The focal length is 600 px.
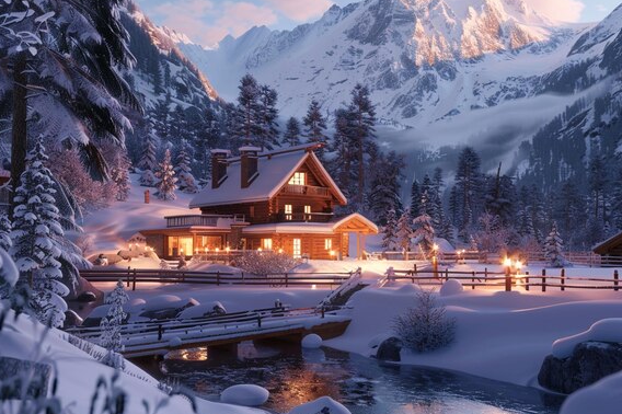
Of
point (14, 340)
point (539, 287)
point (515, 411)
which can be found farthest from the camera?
point (539, 287)

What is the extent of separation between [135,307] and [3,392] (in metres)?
27.0

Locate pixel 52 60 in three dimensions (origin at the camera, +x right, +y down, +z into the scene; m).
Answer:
(-6.68, -3.77, 15.48)

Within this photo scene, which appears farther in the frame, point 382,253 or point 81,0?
point 382,253

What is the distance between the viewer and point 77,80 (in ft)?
52.4

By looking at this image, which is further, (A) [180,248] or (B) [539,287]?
(A) [180,248]

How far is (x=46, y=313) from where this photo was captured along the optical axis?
13.1 meters

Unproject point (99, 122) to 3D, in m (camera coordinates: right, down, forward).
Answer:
(-6.02, -2.41, 17.06)

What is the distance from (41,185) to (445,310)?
53.2ft

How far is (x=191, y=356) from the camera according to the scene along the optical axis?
23379mm

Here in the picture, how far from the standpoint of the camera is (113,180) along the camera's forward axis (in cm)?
6644

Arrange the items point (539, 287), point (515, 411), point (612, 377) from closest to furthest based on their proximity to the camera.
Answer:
1. point (612, 377)
2. point (515, 411)
3. point (539, 287)

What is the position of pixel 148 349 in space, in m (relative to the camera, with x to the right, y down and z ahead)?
(-5.58, 4.91, 20.65)

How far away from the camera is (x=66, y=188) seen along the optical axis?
17.4 meters

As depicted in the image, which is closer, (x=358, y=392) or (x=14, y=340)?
(x=14, y=340)

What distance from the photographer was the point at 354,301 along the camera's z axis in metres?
29.0

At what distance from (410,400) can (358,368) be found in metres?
4.49

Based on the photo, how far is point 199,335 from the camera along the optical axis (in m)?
22.4

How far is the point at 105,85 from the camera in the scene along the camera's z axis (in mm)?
17408

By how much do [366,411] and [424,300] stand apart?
8990 millimetres

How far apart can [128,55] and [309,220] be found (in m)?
33.5

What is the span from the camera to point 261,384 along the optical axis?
1852 cm

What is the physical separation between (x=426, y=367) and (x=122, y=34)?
1504 centimetres
